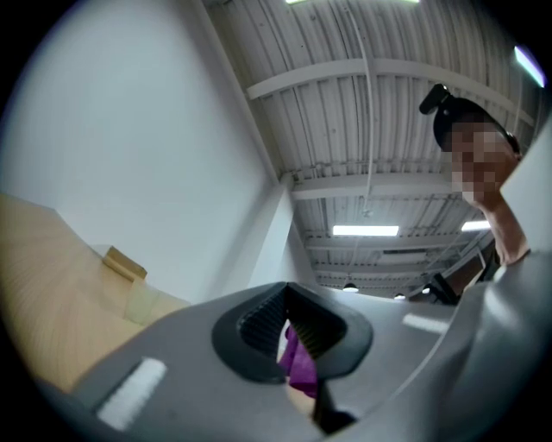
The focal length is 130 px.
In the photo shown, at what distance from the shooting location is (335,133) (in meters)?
1.47

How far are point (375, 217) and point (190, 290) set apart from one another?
3.06 metres

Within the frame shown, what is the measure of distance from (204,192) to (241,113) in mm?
1054

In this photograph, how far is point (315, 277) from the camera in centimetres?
465.9

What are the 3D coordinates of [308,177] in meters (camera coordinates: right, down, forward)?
(0.421, -0.690, 2.085)

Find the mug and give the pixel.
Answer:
[143,301]

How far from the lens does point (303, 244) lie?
10.148 ft

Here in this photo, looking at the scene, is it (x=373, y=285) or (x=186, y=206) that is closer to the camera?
(x=186, y=206)

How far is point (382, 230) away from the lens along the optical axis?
1932 mm

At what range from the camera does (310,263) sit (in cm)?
386.0

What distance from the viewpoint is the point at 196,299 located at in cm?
78.7

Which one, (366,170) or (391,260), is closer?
(366,170)

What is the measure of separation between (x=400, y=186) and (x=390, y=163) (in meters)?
0.38

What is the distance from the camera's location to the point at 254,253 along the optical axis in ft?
3.92

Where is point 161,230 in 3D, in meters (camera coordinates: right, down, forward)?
(-0.735, 0.068, 0.621)

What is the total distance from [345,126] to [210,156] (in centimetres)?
160.0

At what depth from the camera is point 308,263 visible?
3731 millimetres
